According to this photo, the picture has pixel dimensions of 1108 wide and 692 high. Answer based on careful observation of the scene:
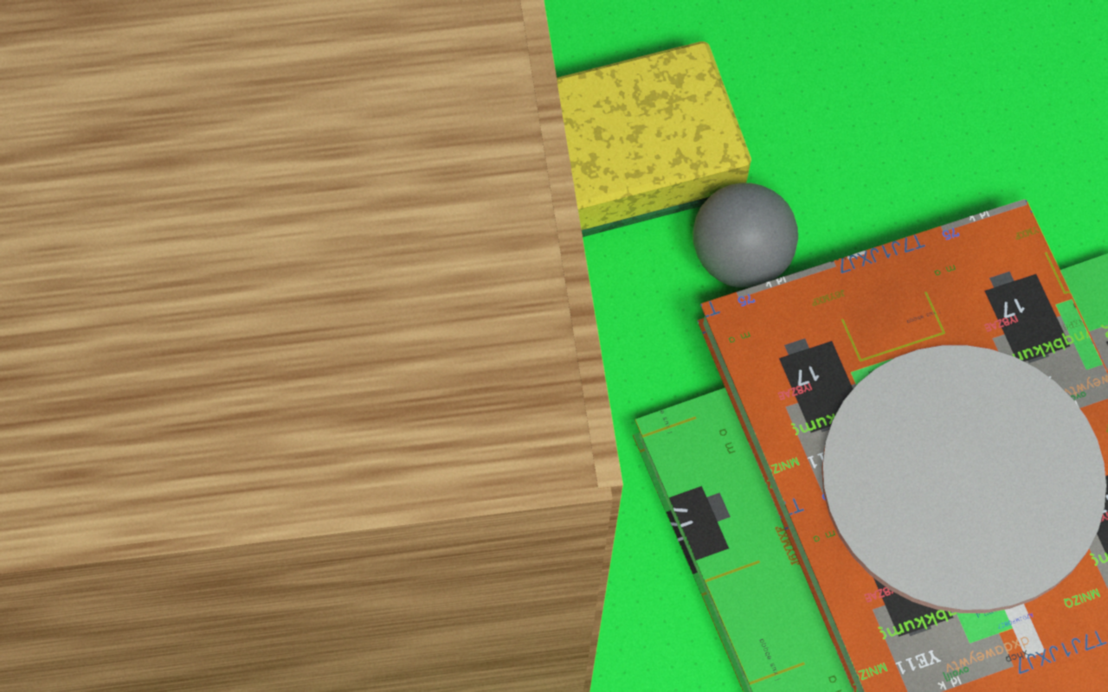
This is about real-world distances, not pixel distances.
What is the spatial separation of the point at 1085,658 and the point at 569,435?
33.6 cm

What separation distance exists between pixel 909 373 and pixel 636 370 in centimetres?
10.5

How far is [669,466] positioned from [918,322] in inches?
4.22

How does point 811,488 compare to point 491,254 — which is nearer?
point 491,254

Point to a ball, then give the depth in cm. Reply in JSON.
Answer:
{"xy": [745, 235], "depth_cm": 115.9}

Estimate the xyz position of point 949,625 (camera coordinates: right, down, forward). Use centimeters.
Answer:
(14.0, 9.9, 110.7)

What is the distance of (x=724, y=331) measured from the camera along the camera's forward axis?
1149 millimetres

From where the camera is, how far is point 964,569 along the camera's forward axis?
1.111m

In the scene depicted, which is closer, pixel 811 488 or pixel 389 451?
pixel 389 451

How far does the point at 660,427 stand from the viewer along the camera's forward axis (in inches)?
45.29

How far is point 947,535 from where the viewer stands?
3.662 ft

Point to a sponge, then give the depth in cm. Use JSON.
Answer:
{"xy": [650, 137], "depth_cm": 118.4}

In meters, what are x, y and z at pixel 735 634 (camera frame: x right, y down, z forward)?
(0.065, 0.104, 1.119)

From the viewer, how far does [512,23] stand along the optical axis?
2.909 ft

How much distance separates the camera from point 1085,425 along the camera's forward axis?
1135mm

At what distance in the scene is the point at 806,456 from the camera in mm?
1131

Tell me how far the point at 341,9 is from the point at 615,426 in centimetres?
31.9

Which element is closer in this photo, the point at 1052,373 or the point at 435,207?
the point at 435,207

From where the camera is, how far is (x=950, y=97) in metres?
1.229
